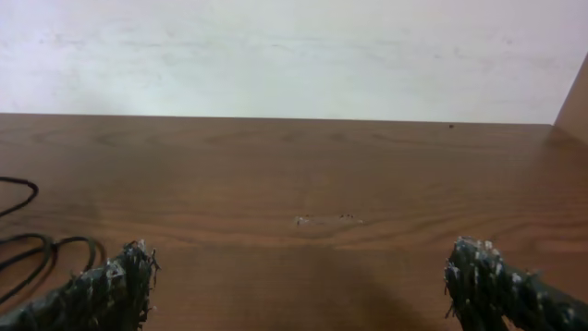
Q1. Am I right that the spot at pixel (390, 115) is closer to the camera than the spot at pixel (531, 167), or not? Write 1 for yes and 0 for no.
A1. 0

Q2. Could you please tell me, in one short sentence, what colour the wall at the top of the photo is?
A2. The wall is white.

Q3. Say how far the spot at pixel (91, 13) is from the white wall seen at (294, 55). Use a full sentence.
A3. Measured in 3D, the distance from the spot at pixel (91, 13) to the white wall seen at (294, 55) is 0.354 meters.

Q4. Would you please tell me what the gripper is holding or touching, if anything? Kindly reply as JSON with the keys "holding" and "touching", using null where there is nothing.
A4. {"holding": null, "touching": null}

Q5. The white wall seen at (294, 55) vs the spot at pixel (558, 215): is the first one farther from the camera? Write 1 for yes and 0 for no.
A5. 1

Q6. Do you think the spot at pixel (91, 13) or the spot at pixel (512, 200) is closer to the camera? Use a full sentence.
A6. Measured from the camera, the closer of the spot at pixel (91, 13) and the spot at pixel (512, 200) is the spot at pixel (512, 200).

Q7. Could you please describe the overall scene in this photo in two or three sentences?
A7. The view shows a mostly bare brown wood-grain surface with a pale wall behind it. Dark cable-like loops lie at the left side, and two dark, rough-textured gripper fingers reach in from the bottom left and bottom right corners.

